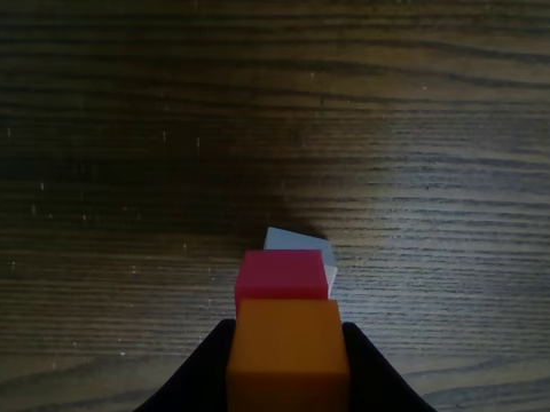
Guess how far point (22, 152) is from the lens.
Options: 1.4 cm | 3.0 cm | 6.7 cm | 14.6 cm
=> 14.6 cm
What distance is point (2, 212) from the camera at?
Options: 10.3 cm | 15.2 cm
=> 15.2 cm
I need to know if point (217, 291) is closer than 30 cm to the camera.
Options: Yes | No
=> Yes
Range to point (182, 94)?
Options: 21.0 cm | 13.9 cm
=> 13.9 cm
